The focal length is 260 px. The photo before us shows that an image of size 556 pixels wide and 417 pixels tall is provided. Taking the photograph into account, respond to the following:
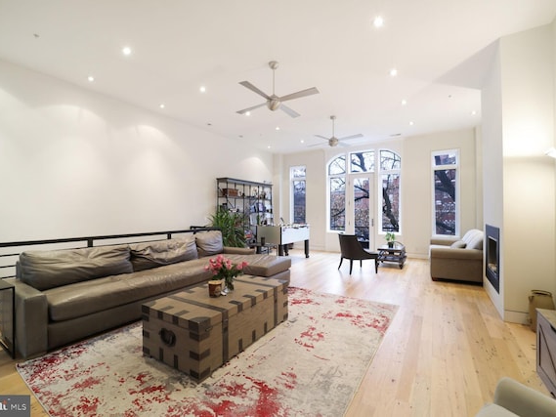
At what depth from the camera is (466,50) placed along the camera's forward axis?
332 cm

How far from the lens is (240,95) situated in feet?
14.9

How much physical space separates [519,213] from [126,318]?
15.3 feet

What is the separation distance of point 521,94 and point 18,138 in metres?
6.49

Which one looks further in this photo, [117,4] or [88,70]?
[88,70]

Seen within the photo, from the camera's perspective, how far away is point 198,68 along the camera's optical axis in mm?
3702

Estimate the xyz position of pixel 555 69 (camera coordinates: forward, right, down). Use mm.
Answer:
(2916, 3064, -1533)

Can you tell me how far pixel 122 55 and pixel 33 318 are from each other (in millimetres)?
3150

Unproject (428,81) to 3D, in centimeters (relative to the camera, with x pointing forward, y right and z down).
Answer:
(408, 234, -197)

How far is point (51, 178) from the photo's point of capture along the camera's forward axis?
3918mm

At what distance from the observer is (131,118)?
16.2ft

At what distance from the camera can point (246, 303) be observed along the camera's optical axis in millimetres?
2439

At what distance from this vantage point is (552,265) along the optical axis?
3.00m

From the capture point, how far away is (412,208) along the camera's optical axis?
7.18 meters

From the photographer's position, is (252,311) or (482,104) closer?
(252,311)

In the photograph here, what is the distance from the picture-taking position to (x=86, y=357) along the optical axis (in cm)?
232

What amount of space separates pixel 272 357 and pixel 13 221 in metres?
3.97

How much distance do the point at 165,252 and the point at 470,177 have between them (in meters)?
7.04

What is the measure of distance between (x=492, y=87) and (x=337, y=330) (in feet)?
12.5

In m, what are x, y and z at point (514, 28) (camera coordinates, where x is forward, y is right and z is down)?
(2.98, 2.67, -2.03)

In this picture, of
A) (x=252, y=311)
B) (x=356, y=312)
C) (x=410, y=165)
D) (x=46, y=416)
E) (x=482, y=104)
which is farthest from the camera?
(x=410, y=165)

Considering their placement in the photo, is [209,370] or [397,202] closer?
[209,370]

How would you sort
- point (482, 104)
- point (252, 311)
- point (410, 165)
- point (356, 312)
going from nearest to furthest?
1. point (252, 311)
2. point (356, 312)
3. point (482, 104)
4. point (410, 165)
